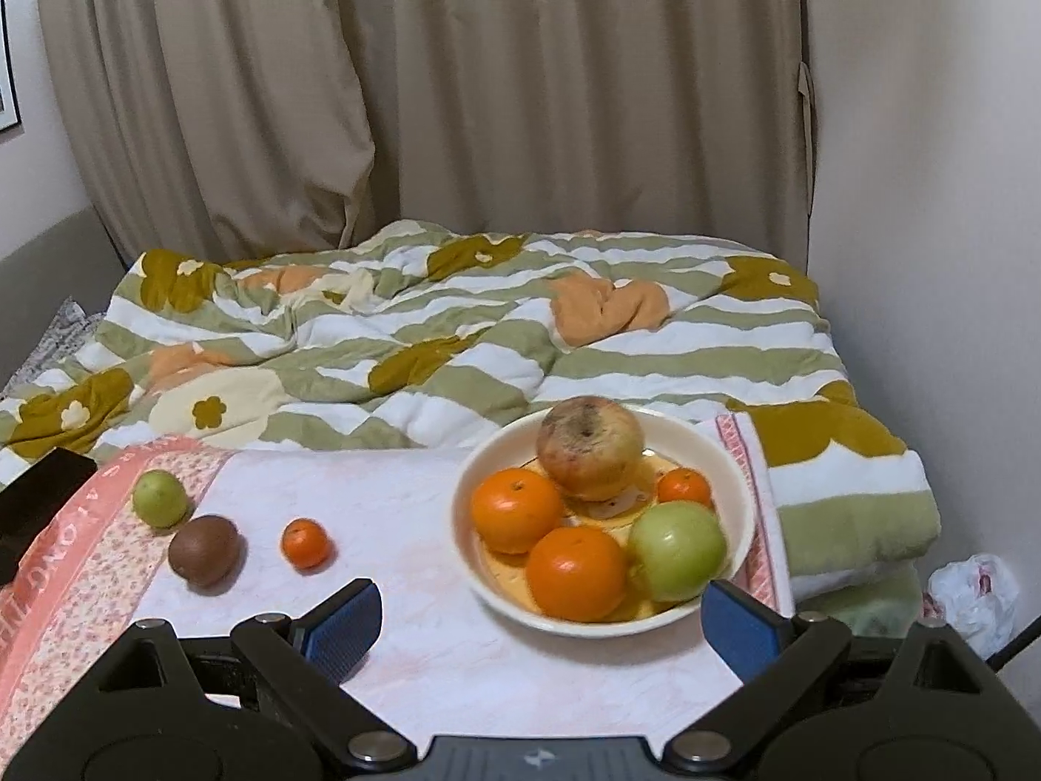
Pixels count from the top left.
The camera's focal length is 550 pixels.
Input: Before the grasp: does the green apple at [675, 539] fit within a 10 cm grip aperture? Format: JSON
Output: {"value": true}
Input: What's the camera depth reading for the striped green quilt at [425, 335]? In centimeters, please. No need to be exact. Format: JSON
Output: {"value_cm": 98}
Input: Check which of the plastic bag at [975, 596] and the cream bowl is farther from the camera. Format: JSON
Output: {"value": "plastic bag"}
